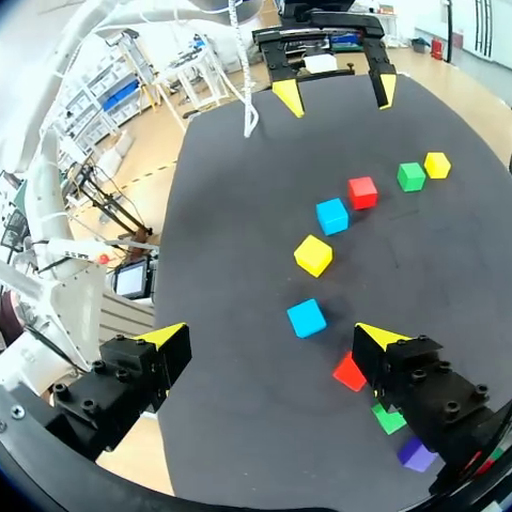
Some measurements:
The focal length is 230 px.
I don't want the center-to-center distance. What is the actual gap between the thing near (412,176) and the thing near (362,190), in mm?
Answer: Approximately 51 mm
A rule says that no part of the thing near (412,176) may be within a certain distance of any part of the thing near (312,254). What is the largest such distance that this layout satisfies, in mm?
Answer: Approximately 149 mm
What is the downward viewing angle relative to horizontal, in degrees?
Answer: Approximately 59°
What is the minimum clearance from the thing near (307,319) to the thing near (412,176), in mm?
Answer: Approximately 202 mm
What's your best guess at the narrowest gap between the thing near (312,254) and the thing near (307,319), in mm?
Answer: Approximately 33 mm
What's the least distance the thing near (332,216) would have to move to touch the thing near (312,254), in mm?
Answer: Approximately 21 mm
